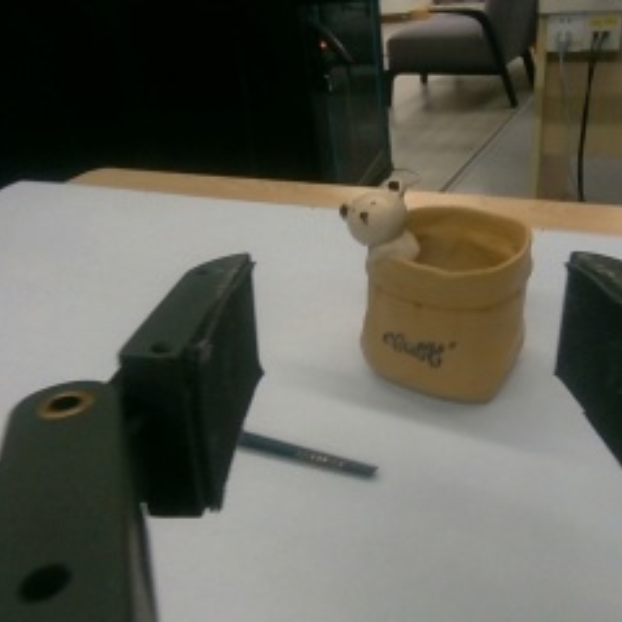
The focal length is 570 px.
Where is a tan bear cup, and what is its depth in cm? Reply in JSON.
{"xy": [441, 343], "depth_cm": 26.1}
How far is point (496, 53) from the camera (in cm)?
316.9
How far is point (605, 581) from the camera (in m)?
0.197
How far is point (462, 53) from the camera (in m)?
3.203
